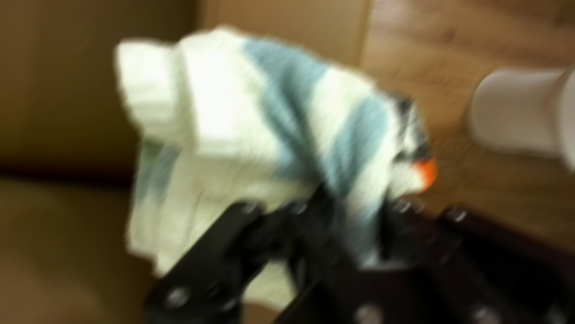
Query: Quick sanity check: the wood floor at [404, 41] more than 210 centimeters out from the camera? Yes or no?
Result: no
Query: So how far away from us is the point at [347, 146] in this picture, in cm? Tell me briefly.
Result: 14.2 centimeters, roughly.
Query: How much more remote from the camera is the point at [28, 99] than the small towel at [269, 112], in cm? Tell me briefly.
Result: Looks like 23.9 centimeters.
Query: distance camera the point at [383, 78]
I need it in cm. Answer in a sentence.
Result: I'd estimate 91.9 centimeters.
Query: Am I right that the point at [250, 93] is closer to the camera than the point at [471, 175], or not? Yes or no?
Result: yes
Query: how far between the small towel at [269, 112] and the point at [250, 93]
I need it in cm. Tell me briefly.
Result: Approximately 1.3 centimeters.
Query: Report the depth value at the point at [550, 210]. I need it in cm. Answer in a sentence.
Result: The point at [550, 210] sits about 110.4 centimeters away.
